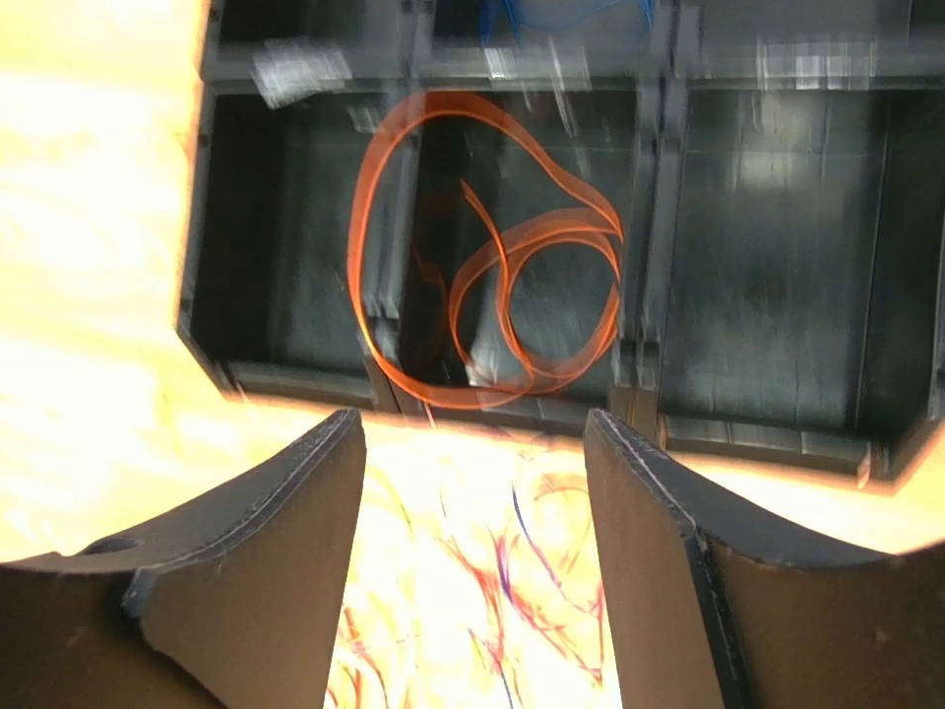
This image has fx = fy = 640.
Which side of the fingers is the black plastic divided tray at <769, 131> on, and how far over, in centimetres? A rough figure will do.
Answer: right: 15 cm
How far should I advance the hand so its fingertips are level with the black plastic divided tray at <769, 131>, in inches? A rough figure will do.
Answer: ~8 in
